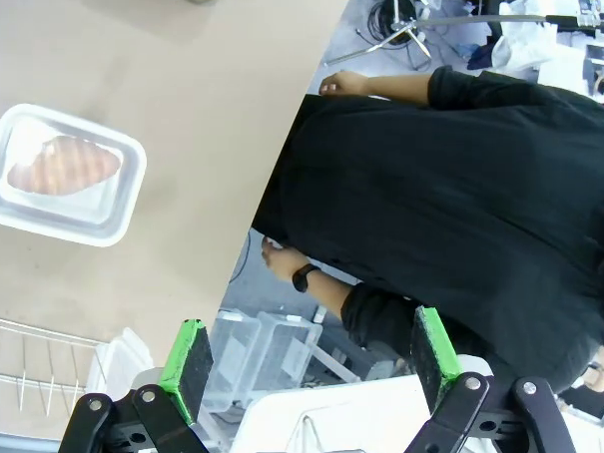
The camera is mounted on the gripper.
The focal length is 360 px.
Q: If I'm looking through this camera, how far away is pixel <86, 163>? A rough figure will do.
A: 0.37 metres
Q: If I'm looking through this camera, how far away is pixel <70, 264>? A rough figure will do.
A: 0.41 metres
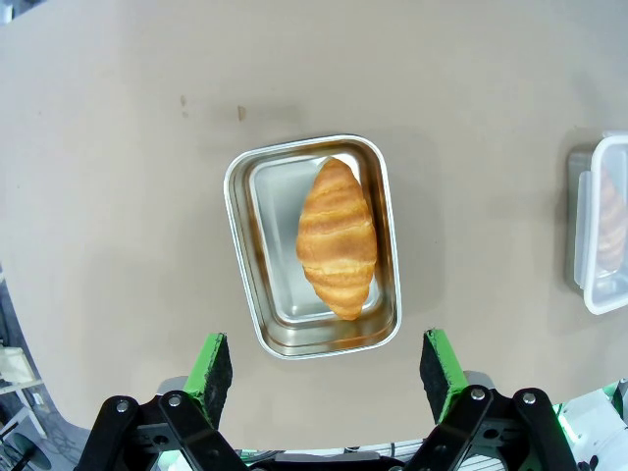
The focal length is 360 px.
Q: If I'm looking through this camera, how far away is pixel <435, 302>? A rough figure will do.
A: 0.35 metres
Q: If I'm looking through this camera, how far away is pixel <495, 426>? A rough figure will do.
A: 0.08 metres
